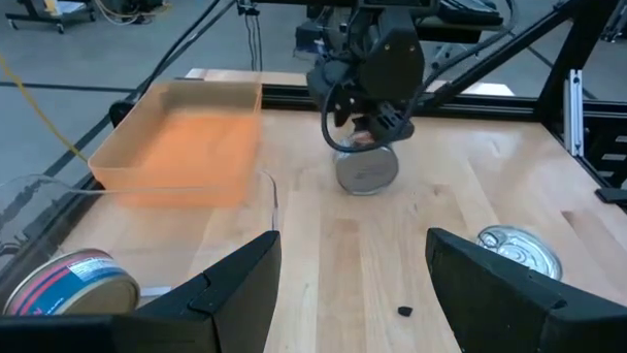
For the spot at (121, 23) versus the spot at (598, 202), the deeper object is the spot at (121, 23).
In camera coordinates, the spot at (168, 19) has a depth of 154.8 in.
From the viewpoint of this photo, the spot at (371, 122) is 16.4 in away.
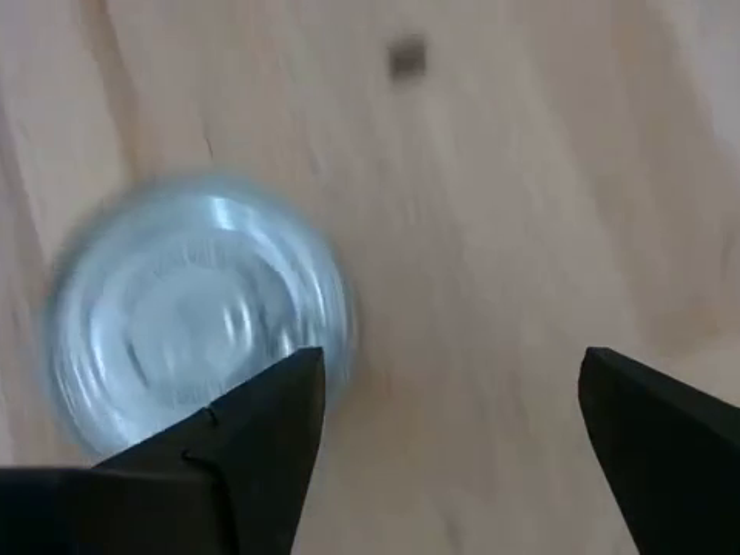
In camera coordinates, the spot at (441, 88) has a depth of 6.7 in.
From the viewpoint of this photo, the spot at (369, 455) is 6.1 in away.
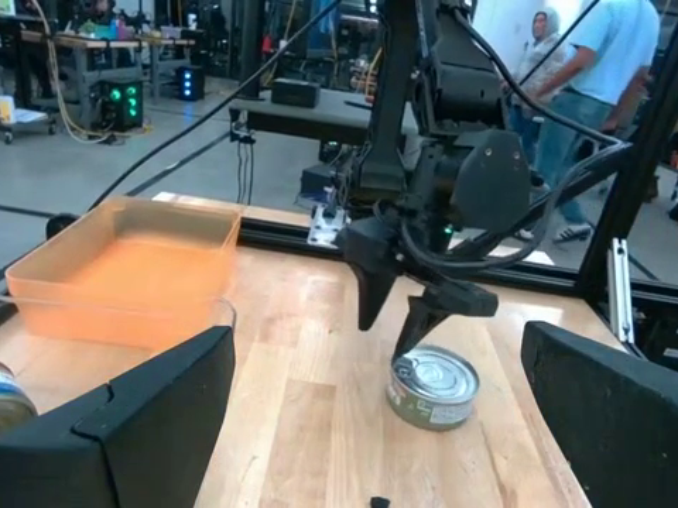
In camera coordinates, the spot at (266, 179) has a depth of 139.5 in.
From the viewpoint of this photo, the spot at (4, 117) is 140.8 in away.
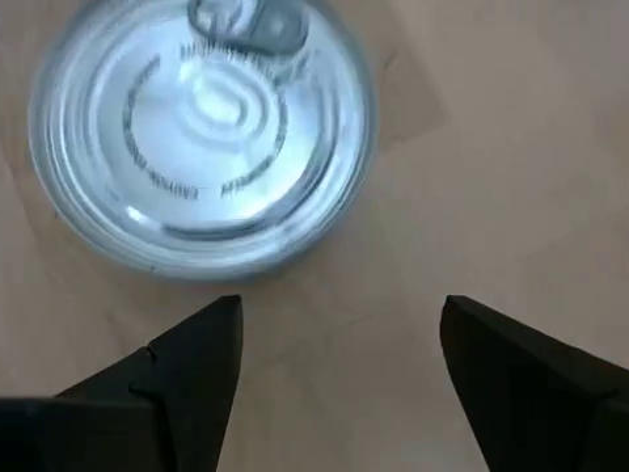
In camera coordinates, the spot at (231, 58) has a depth of 4.0 in.
From the viewpoint of this photo, the spot at (574, 41) is 6.1 in away.
